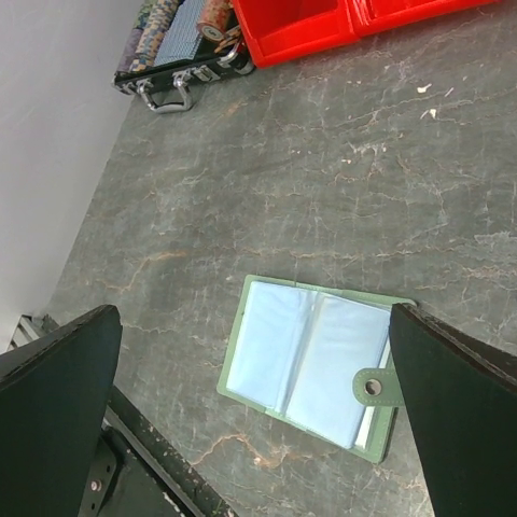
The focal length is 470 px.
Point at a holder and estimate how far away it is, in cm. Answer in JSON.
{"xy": [253, 323], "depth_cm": 38.1}
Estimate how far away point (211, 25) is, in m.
0.525
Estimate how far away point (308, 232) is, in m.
0.384
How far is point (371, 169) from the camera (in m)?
0.358
